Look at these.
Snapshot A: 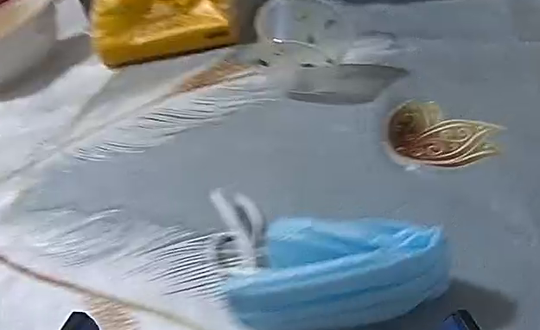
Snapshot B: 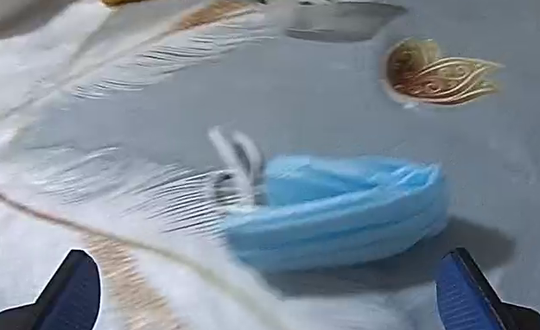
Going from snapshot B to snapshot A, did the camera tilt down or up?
Up
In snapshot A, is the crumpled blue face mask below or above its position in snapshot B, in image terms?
Below
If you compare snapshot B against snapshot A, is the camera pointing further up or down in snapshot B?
Down
